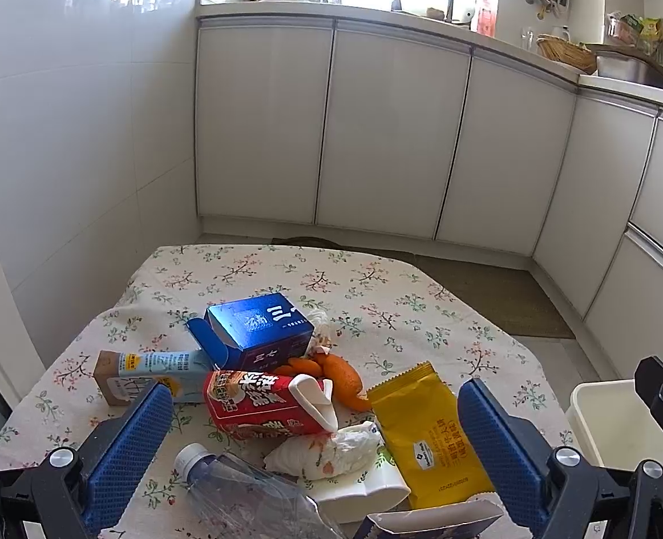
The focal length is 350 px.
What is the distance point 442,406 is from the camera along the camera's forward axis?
0.848 feet

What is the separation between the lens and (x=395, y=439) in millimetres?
253

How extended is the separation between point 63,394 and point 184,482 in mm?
178

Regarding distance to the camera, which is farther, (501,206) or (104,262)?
(501,206)

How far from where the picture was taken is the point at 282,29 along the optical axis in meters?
0.828

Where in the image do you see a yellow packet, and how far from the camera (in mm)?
(431,438), 247 mm

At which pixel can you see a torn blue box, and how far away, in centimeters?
[425,528], 18.5 centimeters

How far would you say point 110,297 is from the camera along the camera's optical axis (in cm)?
64.9

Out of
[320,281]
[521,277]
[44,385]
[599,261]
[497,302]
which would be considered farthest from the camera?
[521,277]

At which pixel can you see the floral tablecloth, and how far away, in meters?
[391, 313], 0.470 meters

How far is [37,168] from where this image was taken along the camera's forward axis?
0.381 m

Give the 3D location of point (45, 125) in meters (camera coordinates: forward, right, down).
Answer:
(0.375, -0.436, -0.231)

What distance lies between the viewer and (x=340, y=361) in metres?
0.363

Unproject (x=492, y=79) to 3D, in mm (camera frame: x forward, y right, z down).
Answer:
(873, 490, -579)

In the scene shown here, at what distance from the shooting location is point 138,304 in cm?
41.1

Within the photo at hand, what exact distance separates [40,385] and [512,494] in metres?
0.437

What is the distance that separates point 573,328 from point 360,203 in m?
0.803

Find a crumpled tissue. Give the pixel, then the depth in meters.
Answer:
(329, 451), 0.235 meters

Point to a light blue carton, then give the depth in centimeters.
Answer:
(145, 370), 27.8 centimeters

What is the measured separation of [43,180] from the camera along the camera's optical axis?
0.400m

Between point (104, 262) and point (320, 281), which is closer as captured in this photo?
point (320, 281)

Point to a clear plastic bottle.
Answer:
[272,519]

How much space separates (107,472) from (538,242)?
136.0cm
